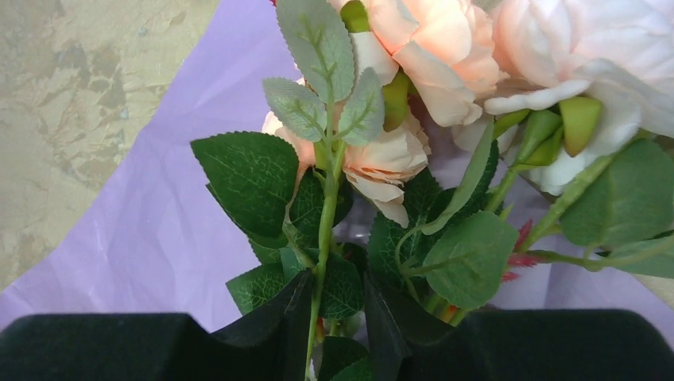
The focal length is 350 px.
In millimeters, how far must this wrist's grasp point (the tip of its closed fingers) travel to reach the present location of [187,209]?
109

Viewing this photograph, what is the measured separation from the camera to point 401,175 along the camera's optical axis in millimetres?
121

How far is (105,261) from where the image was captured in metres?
0.229

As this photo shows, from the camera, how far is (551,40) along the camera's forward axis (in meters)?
0.096

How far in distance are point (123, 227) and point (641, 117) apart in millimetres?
263

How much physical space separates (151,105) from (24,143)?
5.64 inches

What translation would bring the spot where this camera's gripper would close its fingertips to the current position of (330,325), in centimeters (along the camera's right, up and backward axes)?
(-0.3, -1.9, 0.0)

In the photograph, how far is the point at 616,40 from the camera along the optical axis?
0.089 m

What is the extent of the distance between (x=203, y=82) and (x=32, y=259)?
211 millimetres

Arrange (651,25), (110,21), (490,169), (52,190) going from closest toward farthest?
(651,25) → (490,169) → (110,21) → (52,190)

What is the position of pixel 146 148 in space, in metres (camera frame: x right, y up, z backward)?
(-0.124, 0.029, -0.217)

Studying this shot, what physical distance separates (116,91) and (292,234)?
0.186 metres

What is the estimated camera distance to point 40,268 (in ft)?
0.772

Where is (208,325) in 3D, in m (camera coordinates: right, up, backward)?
(-0.077, -0.075, -0.195)

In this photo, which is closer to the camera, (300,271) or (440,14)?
(440,14)

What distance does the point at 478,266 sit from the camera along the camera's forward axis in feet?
0.345

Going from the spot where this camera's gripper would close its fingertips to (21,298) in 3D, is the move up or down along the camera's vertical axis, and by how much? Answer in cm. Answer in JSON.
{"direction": "down", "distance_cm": 3.3}

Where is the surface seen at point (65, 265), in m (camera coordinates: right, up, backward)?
(-0.195, -0.050, -0.239)

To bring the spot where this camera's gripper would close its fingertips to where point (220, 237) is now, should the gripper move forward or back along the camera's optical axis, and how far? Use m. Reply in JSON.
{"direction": "forward", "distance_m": 0.047}

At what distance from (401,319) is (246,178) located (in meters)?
0.065

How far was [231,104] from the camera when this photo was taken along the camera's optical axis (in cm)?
19.1

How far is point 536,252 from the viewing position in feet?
0.397

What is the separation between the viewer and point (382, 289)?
115 mm

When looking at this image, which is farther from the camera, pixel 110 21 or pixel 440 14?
pixel 110 21

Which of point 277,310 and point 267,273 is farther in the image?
point 267,273

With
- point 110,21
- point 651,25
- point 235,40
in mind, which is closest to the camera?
point 651,25
